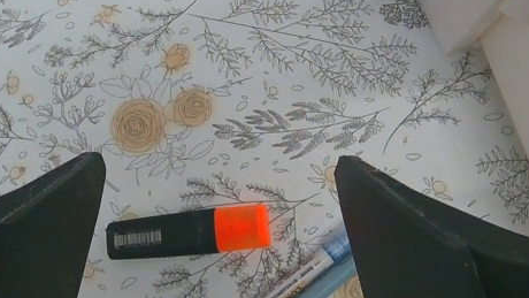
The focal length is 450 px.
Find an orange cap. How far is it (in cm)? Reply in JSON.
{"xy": [240, 226], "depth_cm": 27.4}
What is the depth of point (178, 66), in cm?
32.3
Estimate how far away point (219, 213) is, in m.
0.280
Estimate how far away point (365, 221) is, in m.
0.122
